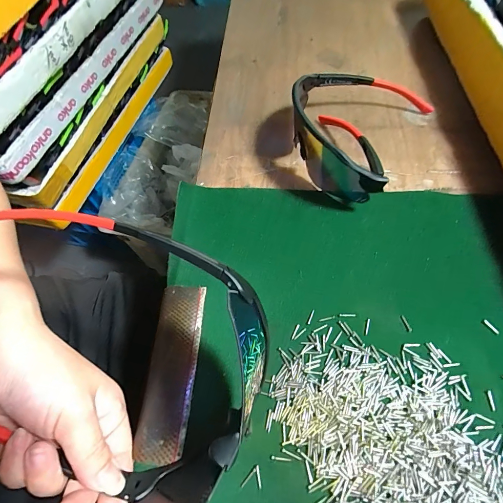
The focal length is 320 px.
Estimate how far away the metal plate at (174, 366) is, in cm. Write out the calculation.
Opposite edges: (188, 287), (152, 467)
True size ≈ 13.2 cm
Apparent size = √((188 − 152)² + (467 − 287)²) = 184 px
Depth = focal length × true size ÷ apparent size = 320 × 13.2 ÷ 184 = 23.0 cm
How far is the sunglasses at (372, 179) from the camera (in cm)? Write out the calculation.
Opposite edges: (293, 110), (433, 110)
True size ≈ 13.5 cm
Apparent size = 433 − 293 = 140 px
Depth = focal length × true size ÷ apparent size = 320 × 13.5 ÷ 140 = 30.9 cm
